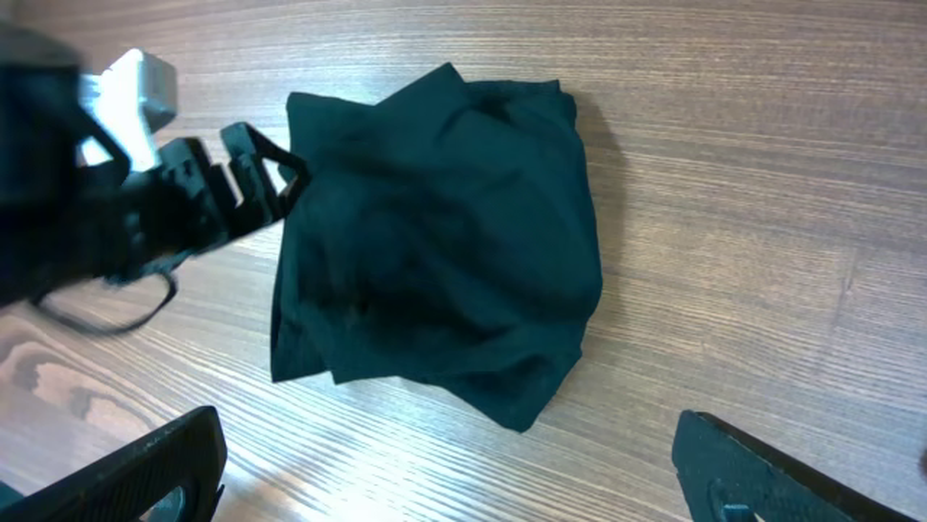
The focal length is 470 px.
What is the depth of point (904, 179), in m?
0.31
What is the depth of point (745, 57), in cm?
35.1
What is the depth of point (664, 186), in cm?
36.8
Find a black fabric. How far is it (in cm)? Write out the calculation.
Position in the image: (439, 289)
Edges: (431, 383), (453, 69)
Apparent size = sqrt((453 - 431)^2 + (383 - 69)^2) = 315 px
Actual size ≈ 25.1 cm
Depth = focal length * actual size / apparent size = 470 * 25.1 / 315 = 37.5 cm
